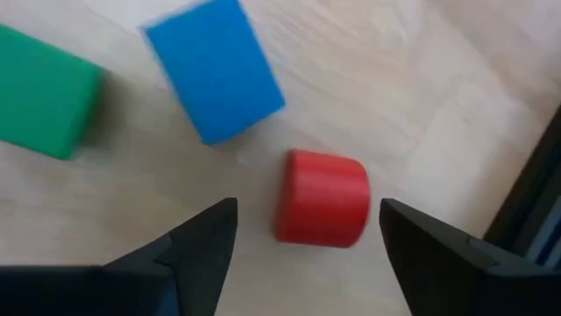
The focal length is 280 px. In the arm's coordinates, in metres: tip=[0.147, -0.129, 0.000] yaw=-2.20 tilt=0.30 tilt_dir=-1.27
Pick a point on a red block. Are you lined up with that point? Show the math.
Red block: pixel (324, 205)
Where the gripper would land: (308, 208)
Error right in the picture ≈ 0.004 m
Error up in the picture ≈ 0.003 m
Picture right, in the arm's axes = (cos(yaw), sin(yaw)) = (cos(-2.20), sin(-2.20)) = (-0.589, -0.808)
Picture up, in the arm's axes = (-sin(yaw), cos(yaw)) = (0.808, -0.589)
Move = error right * picture right + error up * picture up = 0.004 * (-0.589, -0.808) + 0.003 * (0.808, -0.589) = (0.000, -0.005) m
New position = tip + move = (0.147, -0.129) + (0.000, -0.005) = (0.147, -0.134) m
Distance to move = sqrt(0.000^2 + (-0.005)^2) = 0.005 m
Lined up (within 0.02 m)? 0.005 < 0.02, so yes
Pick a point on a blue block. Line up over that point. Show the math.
Blue block: pixel (203, 40)
Where the gripper would land: (308, 208)
Error right in the picture ≈ -0.037 m
Error up in the picture ≈ 0.057 m
Picture right, in the arm's axes = (cos(yaw), sin(yaw)) = (cos(-2.20), sin(-2.20)) = (-0.589, -0.808)
Picture up, in the arm's axes = (-sin(yaw), cos(yaw)) = (0.808, -0.589)
Move = error right * picture right + error up * picture up = -0.037 * (-0.589, -0.808) + 0.057 * (0.808, -0.589) = (0.068, -0.004) m
New position = tip + move = (0.147, -0.129) + (0.068, -0.004) = (0.215, -0.133) m
Distance to move = sqrt(0.068^2 + (-0.004)^2) = 0.068 m
Already lined up (within 0.02 m)? 0.068 >= 0.02, so no
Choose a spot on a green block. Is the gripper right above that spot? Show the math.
Green block: pixel (49, 80)
Where the gripper would land: (308, 208)
Error right in the picture ≈ -0.080 m
Error up in the picture ≈ 0.045 m
Picture right, in the arm's axes = (cos(yaw), sin(yaw)) = (cos(-2.20), sin(-2.20)) = (-0.589, -0.808)
Picture up, in the arm's axes = (-sin(yaw), cos(yaw)) = (0.808, -0.589)
Move = error right * picture right + error up * picture up = -0.080 * (-0.589, -0.808) + 0.045 * (0.808, -0.589) = (0.083, 0.038) m
New position = tip + move = (0.147, -0.129) + (0.083, 0.038) = (0.230, -0.091) m
Distance to move = sqrt(0.083^2 + 0.038^2) = 0.091 m
Lined up (within 0.02 m)? 0.091 >= 0.02, so no
